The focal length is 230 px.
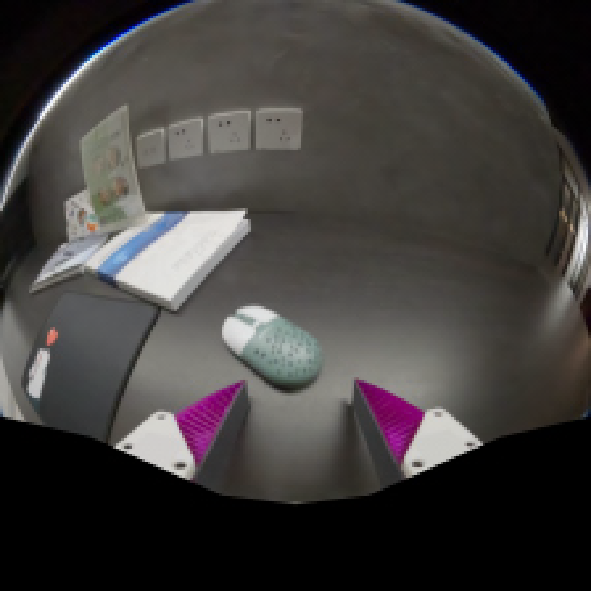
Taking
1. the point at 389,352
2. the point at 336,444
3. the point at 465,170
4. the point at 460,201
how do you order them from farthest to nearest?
the point at 460,201 > the point at 465,170 > the point at 389,352 > the point at 336,444

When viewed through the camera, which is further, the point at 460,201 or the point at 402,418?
the point at 460,201

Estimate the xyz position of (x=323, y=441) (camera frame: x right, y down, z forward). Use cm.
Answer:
(2.2, 11.8, 15.7)

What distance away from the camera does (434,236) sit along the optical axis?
1.475 ft

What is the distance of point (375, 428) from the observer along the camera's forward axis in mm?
100

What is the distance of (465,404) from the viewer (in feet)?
0.560

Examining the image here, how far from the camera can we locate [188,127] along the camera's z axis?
0.324 metres

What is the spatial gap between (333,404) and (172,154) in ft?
1.693

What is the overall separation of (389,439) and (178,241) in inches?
14.87

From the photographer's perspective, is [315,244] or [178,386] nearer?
[178,386]

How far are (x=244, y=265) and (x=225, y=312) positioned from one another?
0.312 ft

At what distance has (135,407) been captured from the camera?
0.160 metres

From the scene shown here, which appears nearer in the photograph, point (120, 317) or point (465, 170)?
point (120, 317)

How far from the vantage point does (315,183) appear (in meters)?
0.403

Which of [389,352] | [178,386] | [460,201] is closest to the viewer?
[178,386]

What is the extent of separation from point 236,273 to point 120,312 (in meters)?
0.181

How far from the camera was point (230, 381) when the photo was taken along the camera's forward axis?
0.197 m

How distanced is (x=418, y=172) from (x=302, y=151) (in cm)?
22.9

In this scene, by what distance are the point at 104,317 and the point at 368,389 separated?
1.094ft

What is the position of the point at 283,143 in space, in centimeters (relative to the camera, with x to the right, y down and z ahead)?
(-2.2, -27.3, 35.3)

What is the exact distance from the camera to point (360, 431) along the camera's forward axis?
0.163m

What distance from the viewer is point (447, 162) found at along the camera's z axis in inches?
12.84

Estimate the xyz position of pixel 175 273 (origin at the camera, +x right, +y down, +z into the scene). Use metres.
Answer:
(-0.161, -0.029, 0.278)
